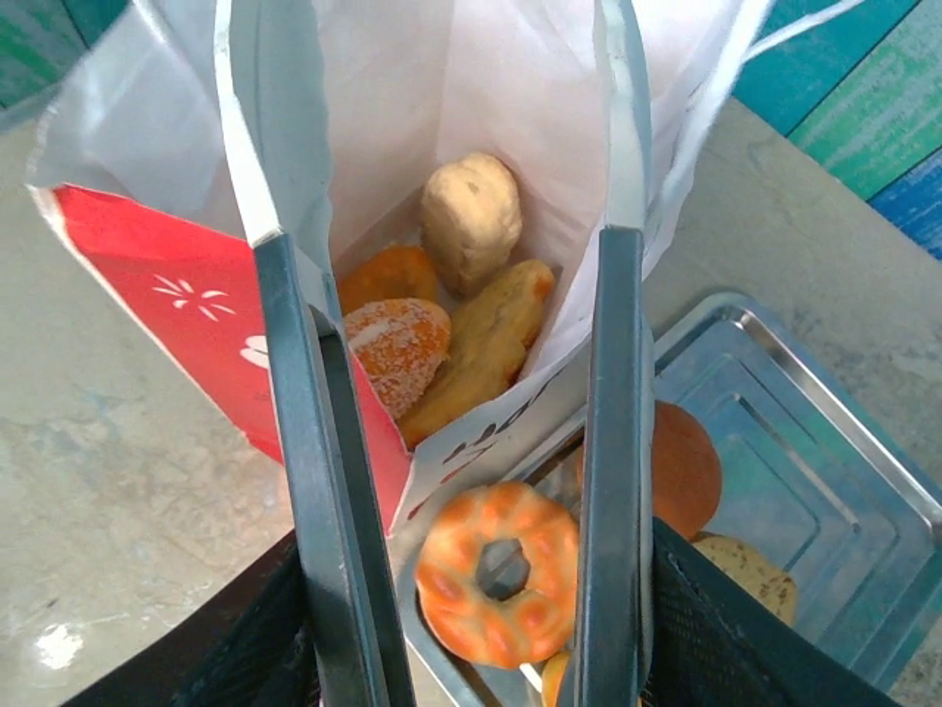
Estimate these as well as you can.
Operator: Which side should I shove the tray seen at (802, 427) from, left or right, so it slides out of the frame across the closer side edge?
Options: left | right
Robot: left
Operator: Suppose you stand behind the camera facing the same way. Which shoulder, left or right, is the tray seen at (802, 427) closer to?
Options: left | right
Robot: right
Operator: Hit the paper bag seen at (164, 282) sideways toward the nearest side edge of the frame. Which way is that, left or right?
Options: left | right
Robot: left
